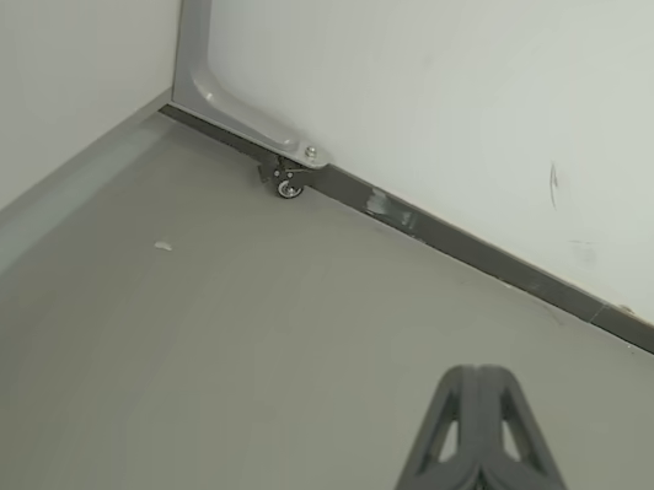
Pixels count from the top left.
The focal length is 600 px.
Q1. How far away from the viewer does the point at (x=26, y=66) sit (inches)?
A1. Close to 25.0 inches.

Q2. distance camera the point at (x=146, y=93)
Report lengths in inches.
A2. The depth is 33.0 inches.

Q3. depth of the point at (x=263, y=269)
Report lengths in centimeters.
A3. Depth: 79.7 centimeters.

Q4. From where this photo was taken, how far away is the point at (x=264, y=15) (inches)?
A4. I'd say 33.4 inches.

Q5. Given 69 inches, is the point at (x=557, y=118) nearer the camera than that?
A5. Yep.

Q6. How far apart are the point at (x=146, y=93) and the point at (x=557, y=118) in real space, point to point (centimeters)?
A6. It's about 50.6 centimeters.

